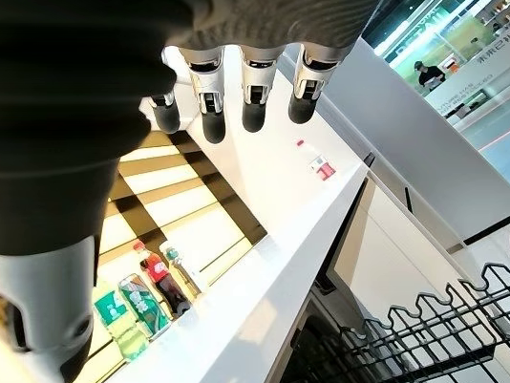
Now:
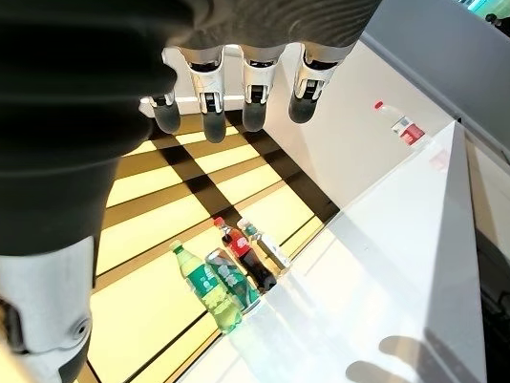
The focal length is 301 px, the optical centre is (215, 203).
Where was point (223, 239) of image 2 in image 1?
[141, 263]
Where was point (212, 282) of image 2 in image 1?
[120, 309]
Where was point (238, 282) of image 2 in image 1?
[148, 308]
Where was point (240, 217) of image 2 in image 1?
[164, 239]
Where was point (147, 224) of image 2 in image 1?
hidden
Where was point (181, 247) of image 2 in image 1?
hidden
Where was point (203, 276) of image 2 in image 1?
[111, 303]
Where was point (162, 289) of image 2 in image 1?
hidden
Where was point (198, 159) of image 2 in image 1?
[128, 179]
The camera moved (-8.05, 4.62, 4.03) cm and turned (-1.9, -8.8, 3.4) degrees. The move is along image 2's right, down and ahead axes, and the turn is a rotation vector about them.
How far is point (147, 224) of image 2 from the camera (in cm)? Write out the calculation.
Match in image 1: hidden, so can't triangulate
Depth: about 86.8 cm
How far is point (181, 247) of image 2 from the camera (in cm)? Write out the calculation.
Match in image 1: hidden, so can't triangulate
Depth: about 67.2 cm
